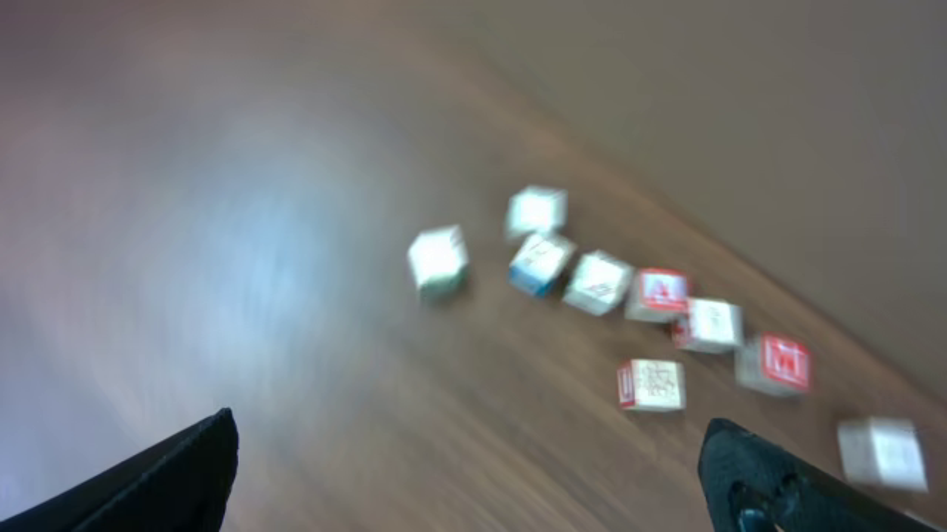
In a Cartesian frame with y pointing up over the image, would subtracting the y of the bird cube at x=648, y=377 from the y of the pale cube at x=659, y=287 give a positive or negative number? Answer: positive
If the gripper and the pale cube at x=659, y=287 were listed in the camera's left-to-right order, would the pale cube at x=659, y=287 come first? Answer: no
